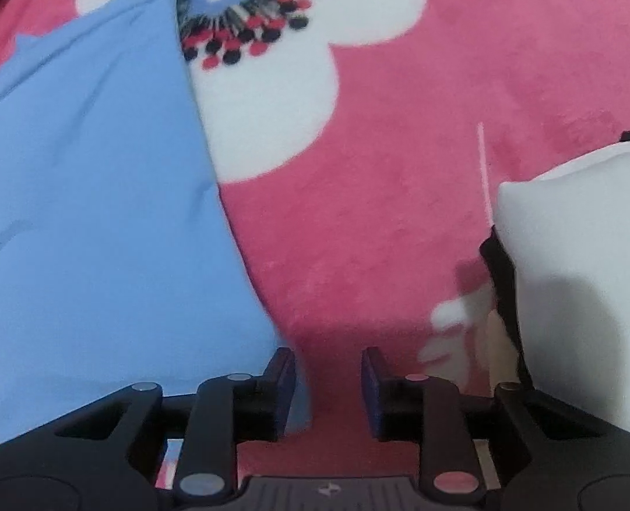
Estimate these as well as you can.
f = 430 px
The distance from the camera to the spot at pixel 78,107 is 0.23 m.
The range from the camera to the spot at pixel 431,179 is 0.19 m.
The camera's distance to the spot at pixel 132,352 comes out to 0.19 m.
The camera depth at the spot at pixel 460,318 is 0.17 m.
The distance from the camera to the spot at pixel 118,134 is 0.21 m.
